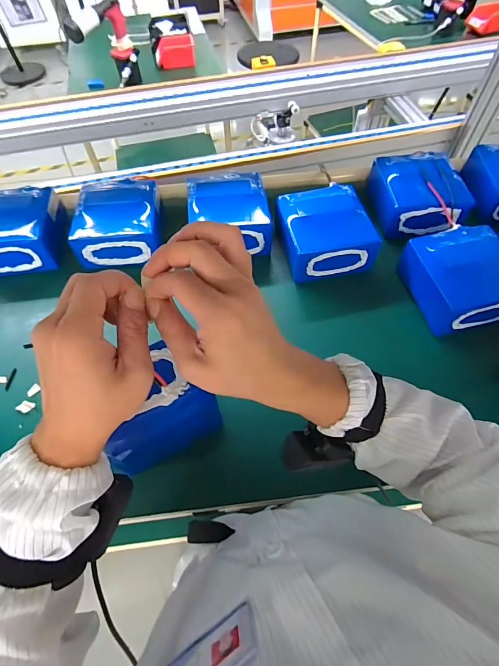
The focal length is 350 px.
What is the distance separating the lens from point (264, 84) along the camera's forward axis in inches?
48.76

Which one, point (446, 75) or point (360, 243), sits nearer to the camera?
point (360, 243)

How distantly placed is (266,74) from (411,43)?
64.2cm

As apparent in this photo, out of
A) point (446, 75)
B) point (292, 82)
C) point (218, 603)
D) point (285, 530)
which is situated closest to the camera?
point (218, 603)

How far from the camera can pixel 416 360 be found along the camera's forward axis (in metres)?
0.620

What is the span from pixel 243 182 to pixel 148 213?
174mm

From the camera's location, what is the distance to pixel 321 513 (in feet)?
1.250

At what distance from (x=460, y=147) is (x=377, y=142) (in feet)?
0.755

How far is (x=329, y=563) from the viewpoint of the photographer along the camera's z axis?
293mm

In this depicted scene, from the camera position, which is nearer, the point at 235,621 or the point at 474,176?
the point at 235,621

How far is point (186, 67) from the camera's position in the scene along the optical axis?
1.296 m

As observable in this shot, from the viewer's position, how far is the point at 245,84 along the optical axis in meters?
1.210

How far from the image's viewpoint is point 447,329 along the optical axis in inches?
21.24

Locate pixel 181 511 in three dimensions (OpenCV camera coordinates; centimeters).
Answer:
(-9.0, 23.4, 46.2)

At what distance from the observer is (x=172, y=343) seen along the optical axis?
250 millimetres

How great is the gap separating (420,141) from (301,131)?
4.030 ft

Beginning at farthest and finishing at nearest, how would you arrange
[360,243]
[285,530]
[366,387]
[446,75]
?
[446,75]
[360,243]
[285,530]
[366,387]

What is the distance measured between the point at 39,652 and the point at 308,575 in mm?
197

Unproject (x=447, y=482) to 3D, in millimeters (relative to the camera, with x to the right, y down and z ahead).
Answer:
(168, 126, 300)

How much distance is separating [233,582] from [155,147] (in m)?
1.990

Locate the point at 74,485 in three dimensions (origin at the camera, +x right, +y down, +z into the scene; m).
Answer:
(-0.114, 0.099, 0.230)

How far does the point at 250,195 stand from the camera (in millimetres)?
597

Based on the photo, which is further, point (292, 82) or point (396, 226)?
point (292, 82)
